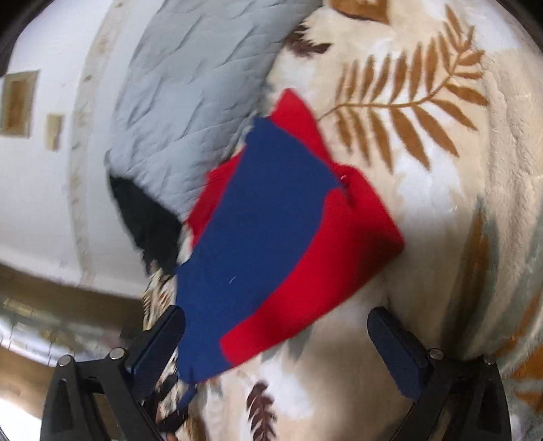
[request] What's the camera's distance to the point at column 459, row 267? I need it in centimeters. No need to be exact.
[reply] Approximately 7cm.
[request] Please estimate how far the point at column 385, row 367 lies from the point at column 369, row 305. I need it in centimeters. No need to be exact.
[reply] My estimate is 4cm.
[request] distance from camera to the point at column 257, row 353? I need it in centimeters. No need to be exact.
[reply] It's 17cm away.
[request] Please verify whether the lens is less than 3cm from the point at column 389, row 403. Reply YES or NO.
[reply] NO
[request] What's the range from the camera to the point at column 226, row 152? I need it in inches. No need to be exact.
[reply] Roughly 14in.
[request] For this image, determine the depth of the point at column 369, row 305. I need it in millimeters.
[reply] Somewhere near 108mm.
